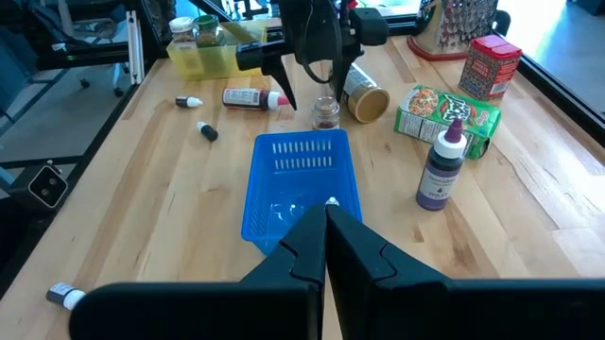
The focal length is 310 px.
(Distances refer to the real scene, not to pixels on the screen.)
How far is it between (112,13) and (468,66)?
2289 mm

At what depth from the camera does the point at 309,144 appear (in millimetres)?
391

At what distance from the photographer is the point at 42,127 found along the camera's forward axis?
210.5 centimetres

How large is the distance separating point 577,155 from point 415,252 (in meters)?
0.272

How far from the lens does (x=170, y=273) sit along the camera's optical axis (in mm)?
325

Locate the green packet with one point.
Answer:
[445, 115]

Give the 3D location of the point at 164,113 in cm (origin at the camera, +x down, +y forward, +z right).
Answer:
(-9.6, 54.2, -24.0)

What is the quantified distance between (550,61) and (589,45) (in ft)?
1.368

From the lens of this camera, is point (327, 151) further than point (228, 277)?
Yes

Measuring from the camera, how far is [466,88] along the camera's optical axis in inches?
20.24

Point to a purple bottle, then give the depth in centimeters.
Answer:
(441, 167), 30.7 centimeters

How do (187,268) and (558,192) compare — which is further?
(558,192)

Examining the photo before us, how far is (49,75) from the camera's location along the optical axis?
2647 millimetres

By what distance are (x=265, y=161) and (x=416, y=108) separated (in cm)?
22.1

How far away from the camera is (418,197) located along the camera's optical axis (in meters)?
0.360

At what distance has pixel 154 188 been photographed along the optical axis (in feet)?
1.363

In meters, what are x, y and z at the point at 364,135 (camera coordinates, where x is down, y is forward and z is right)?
(-0.048, 0.458, 0.095)

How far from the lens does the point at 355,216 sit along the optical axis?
0.292 metres

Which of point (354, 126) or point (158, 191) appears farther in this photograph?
point (354, 126)
